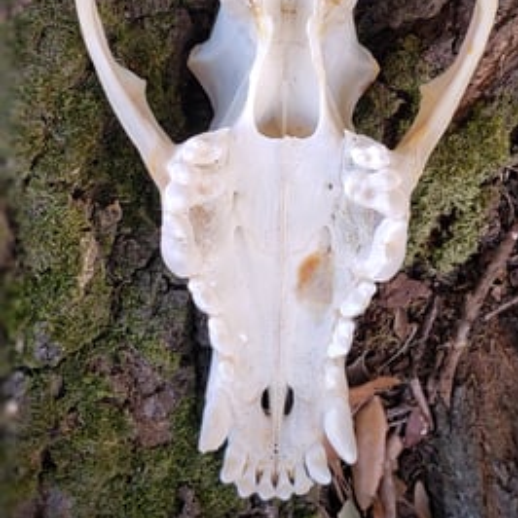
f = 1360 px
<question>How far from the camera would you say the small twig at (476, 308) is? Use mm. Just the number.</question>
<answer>395</answer>
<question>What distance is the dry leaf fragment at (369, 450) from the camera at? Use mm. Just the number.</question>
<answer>394</answer>
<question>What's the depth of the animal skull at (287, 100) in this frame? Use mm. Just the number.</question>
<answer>349</answer>
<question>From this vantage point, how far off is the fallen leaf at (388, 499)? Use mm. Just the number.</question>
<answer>394</answer>
